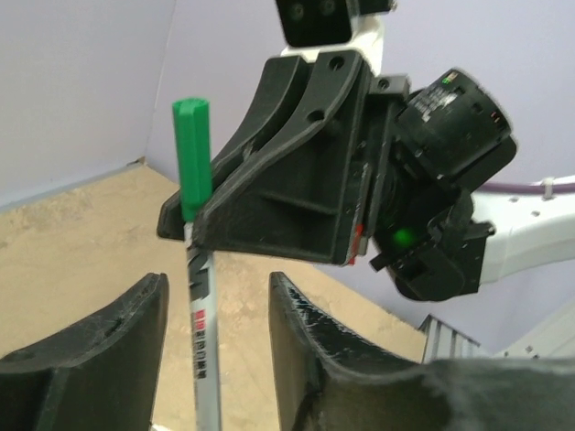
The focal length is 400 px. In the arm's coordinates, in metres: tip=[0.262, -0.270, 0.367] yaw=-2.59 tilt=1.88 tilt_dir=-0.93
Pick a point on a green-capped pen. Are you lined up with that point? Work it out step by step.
Green-capped pen: at (201, 312)
Where the gripper would land if it went straight down: (218, 279)
Gap right in the image ~ -0.005 m
Gap up in the image ~ -0.011 m
Image right, in the arm's axes = (cos(yaw), sin(yaw)) = (cos(-2.59), sin(-2.59)) = (-0.852, -0.524)
Image up, in the arm's axes = (-sin(yaw), cos(yaw)) = (0.524, -0.852)
Move = gap right * image right + gap up * image up = -0.005 * (-0.852, -0.524) + (-0.011) * (0.524, -0.852) = (-0.002, 0.012) m
Goal = tip + move = (0.262, -0.270) + (-0.002, 0.012) = (0.260, -0.258) m
Distance to move = sqrt((-0.002)**2 + 0.012**2) = 0.012 m
Lined up (within 0.02 m)? 0.012 < 0.02, so yes
